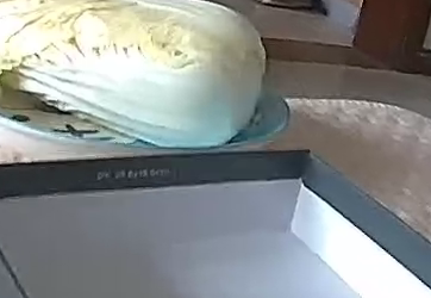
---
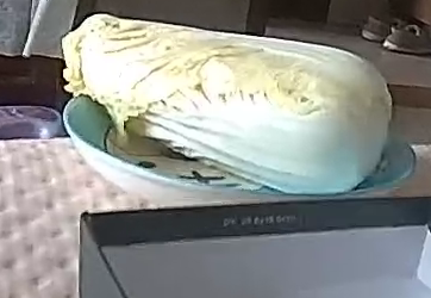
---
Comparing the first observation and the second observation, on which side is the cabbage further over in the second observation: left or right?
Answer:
right
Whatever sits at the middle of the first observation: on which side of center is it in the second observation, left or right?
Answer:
right
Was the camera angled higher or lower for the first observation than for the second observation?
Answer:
lower
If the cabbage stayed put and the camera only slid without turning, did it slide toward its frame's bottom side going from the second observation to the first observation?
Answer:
yes
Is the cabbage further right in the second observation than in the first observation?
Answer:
yes
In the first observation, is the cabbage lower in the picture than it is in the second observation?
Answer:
no
